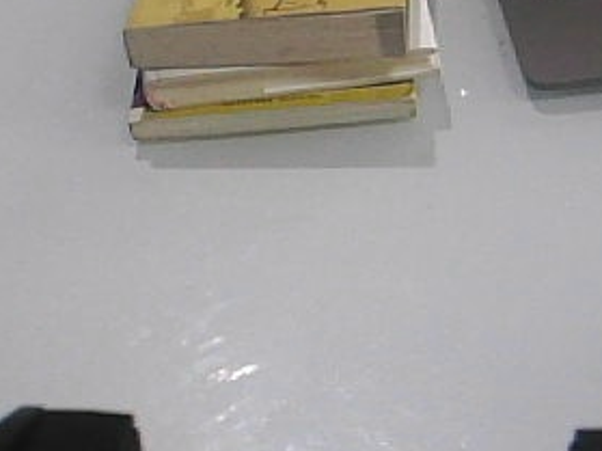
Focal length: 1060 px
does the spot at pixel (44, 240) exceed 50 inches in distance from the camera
No
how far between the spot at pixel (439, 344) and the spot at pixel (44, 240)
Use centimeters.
My estimate is 20.8 centimeters.
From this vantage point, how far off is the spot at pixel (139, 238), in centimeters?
Depth: 52.8 centimeters.
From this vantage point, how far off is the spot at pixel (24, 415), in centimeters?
Somewhere near 11.4 centimeters.
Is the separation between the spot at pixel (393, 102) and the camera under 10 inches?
No
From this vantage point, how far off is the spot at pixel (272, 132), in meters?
Approximately 0.576 meters.
